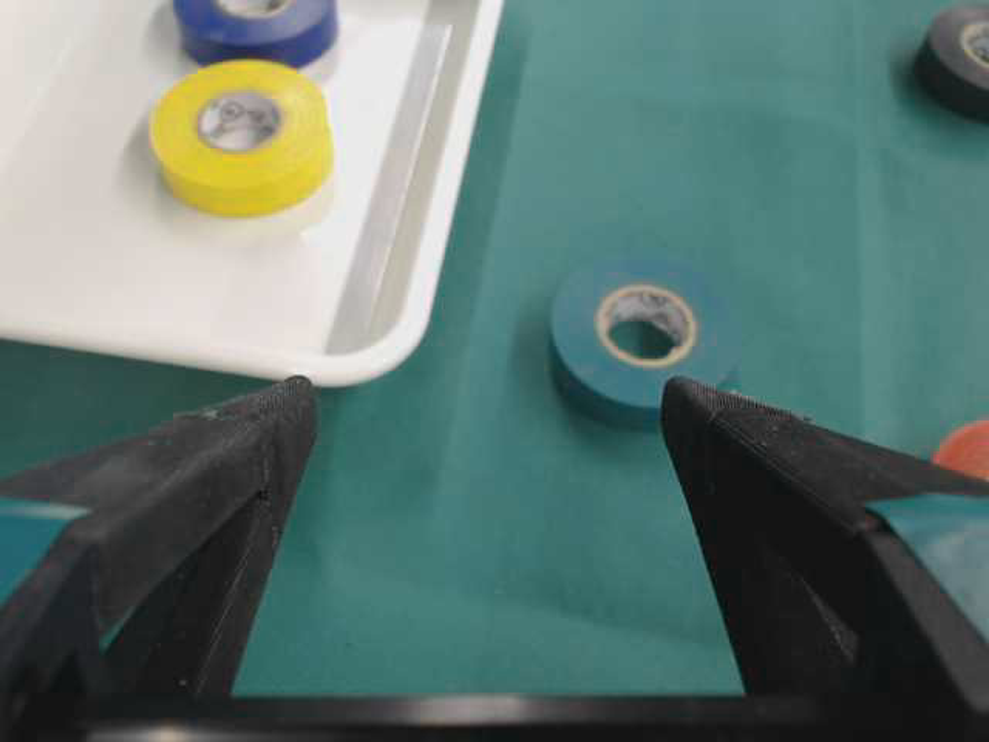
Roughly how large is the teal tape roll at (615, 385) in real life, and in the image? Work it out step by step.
True size ≈ 6.8 cm
Opposite edges: (552, 343), (734, 343)
Apparent size = 734 − 552 = 182 px
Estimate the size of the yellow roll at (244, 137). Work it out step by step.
True size ≈ 7.1 cm
Opposite edges: (157, 155), (327, 122)
Apparent size = √((327 − 157)² + (155 − 122)²) = 173 px
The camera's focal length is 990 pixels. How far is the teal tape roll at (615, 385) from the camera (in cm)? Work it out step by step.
Depth = focal length × true size ÷ apparent size = 990 × 6.8 ÷ 182 = 37.0 cm
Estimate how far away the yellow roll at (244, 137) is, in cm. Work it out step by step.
Depth = focal length × true size ÷ apparent size = 990 × 7.1 ÷ 173 = 40.6 cm
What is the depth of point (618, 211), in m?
0.429
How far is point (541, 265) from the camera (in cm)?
41.0
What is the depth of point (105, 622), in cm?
9.1
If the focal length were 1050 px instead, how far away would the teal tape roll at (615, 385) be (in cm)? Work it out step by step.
Depth = focal length × true size ÷ apparent size = 1050 × 6.8 ÷ 182 = 39.2 cm
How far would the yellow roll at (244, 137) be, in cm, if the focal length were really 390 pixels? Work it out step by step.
Depth = focal length × true size ÷ apparent size = 390 × 7.1 ÷ 173 = 16.0 cm
